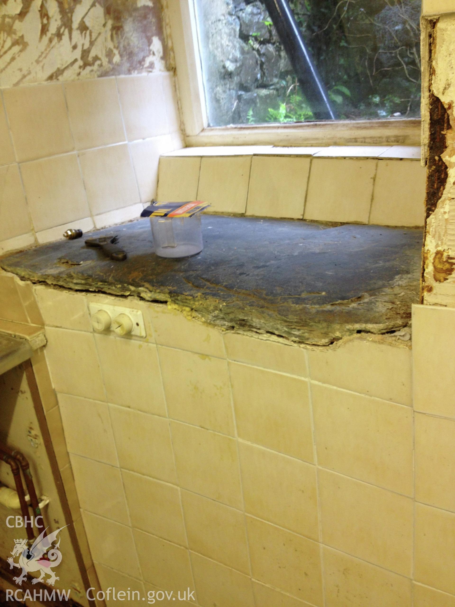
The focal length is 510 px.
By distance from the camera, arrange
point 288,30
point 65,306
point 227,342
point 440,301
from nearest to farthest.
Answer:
point 440,301, point 227,342, point 65,306, point 288,30

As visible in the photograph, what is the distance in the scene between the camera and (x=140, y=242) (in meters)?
1.44

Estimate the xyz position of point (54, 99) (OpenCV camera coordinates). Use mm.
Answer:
(-490, -579, 1444)

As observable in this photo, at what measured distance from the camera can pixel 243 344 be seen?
3.37 feet

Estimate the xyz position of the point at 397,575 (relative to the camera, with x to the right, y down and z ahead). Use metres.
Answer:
(0.34, 0.54, 1.01)

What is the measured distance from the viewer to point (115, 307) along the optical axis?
1.19 m

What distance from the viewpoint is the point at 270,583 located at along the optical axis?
123 centimetres

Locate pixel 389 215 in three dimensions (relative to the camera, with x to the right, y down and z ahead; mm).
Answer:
(429, -232, 1348)

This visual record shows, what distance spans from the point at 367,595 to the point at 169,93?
1.59m

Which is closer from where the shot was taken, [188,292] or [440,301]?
[440,301]

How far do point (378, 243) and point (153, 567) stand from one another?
1094 millimetres

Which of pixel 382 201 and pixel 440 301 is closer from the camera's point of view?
pixel 440 301

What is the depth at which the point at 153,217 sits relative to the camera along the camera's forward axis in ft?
4.11

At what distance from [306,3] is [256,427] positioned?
47.4 inches

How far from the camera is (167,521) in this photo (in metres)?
1.36

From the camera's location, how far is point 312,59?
1516 mm

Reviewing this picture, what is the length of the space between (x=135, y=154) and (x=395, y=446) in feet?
4.07

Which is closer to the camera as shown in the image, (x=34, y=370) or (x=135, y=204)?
(x=34, y=370)

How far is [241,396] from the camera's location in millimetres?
1085

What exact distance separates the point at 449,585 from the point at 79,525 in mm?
1061

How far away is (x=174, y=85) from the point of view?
5.82 ft

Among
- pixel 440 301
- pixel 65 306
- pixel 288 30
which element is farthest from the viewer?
pixel 288 30

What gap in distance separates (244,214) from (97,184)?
0.47m
